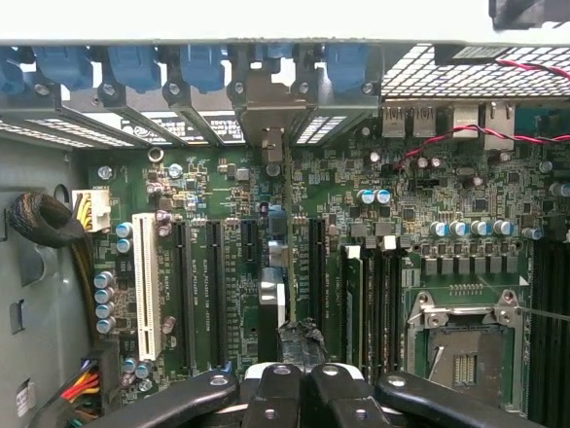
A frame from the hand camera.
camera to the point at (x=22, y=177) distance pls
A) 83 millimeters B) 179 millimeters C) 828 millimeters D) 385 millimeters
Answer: B)
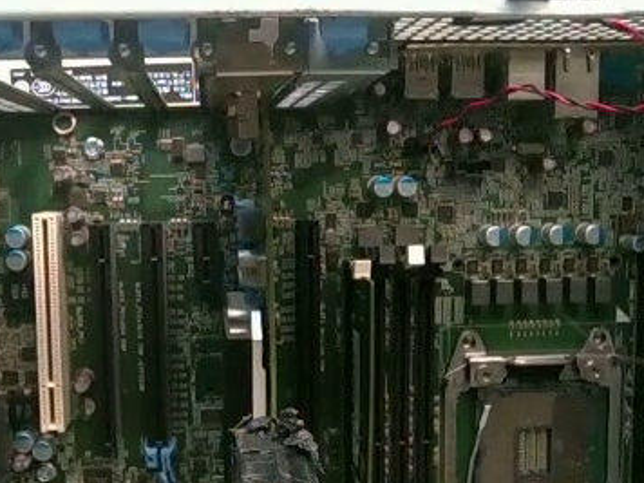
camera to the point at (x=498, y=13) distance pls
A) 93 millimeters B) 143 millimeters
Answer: B)
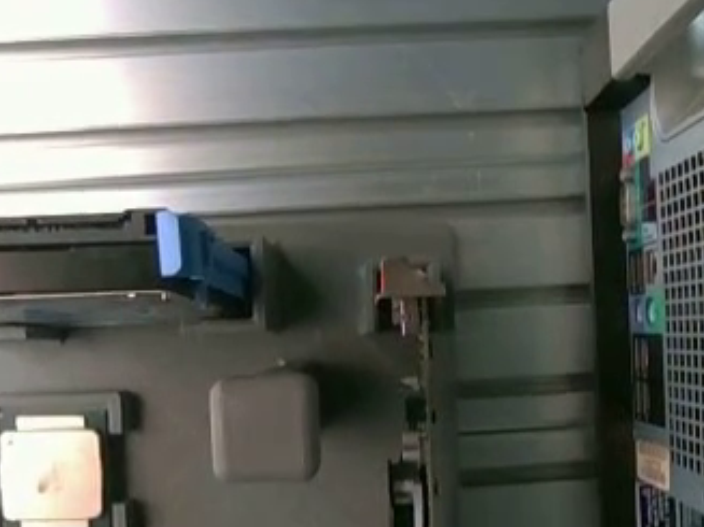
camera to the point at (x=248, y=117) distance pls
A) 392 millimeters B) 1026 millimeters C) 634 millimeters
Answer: A)
